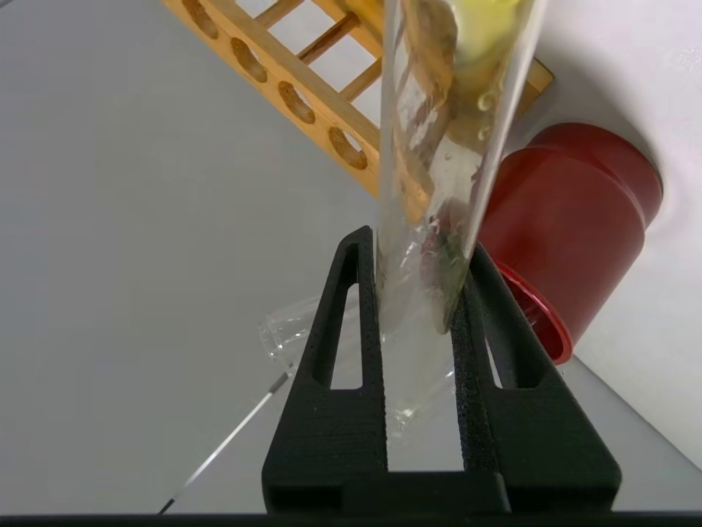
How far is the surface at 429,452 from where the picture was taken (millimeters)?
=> 379 millimeters
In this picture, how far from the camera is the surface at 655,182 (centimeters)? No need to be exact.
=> 20 centimeters
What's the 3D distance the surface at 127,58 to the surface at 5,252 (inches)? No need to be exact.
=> 8 inches
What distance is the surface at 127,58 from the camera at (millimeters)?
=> 419 millimeters
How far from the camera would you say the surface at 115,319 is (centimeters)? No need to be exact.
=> 38 centimeters
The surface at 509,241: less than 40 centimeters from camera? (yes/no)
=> yes
